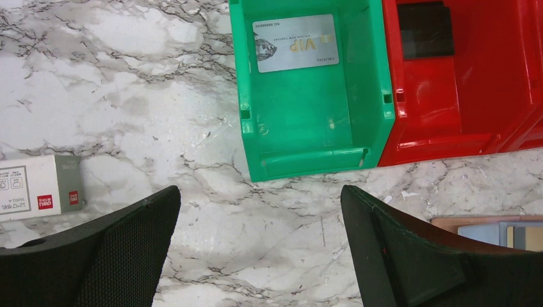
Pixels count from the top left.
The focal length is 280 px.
The gripper stays where it is. In which sideways direction in the picture should the green bin at [316, 89] be moved to line up with it?
=> left
Regarding the picture, is the card down or up from the green bin at [316, 89]?
=> up
Which way should the gripper move sideways to get away from the card, left or right?
=> left
